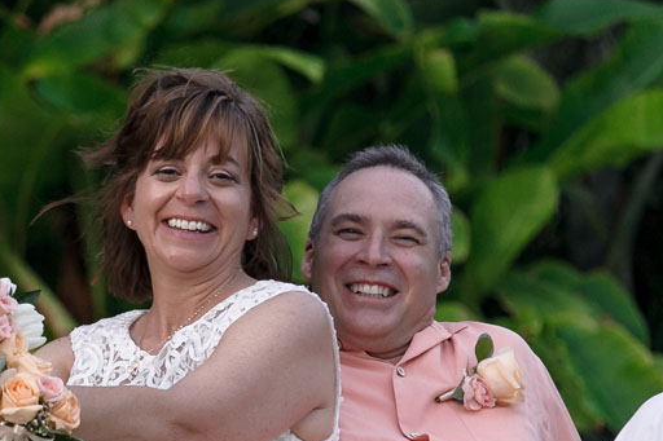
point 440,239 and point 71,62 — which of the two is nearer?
point 440,239

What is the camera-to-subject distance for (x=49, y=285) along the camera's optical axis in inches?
493

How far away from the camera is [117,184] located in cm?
698

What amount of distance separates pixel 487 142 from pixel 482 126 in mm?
76

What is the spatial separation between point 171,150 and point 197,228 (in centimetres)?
17

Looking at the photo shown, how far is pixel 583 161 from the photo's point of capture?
38.5 ft

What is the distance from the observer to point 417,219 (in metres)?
7.21

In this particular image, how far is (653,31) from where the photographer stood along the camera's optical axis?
11984 mm

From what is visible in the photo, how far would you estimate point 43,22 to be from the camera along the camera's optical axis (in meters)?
11.6

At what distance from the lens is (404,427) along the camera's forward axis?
6.92 metres

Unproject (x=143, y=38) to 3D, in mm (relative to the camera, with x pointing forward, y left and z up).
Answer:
(11370, 647, 627)

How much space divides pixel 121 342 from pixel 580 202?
6445 mm

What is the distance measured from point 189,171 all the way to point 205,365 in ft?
1.81

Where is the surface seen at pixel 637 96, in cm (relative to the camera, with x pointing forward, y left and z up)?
(1122, -103, 42)

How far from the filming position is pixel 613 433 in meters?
12.2

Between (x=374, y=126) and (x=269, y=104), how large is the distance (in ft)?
4.86

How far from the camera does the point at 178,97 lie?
671 centimetres

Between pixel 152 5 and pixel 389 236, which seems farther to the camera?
pixel 152 5

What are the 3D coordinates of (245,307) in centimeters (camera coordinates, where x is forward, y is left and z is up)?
(660, 17, -17)

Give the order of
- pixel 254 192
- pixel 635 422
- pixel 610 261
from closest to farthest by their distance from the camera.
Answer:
pixel 635 422, pixel 254 192, pixel 610 261

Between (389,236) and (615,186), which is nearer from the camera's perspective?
(389,236)

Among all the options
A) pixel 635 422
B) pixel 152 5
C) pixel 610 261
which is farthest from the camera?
pixel 610 261

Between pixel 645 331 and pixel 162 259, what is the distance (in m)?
5.38
